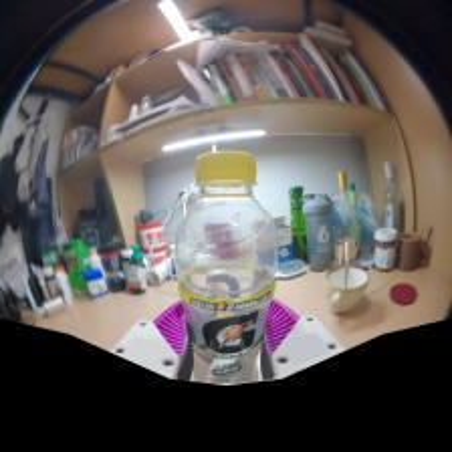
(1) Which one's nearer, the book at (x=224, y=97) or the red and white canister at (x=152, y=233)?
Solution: the book
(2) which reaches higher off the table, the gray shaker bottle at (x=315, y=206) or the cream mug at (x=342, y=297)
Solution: the gray shaker bottle
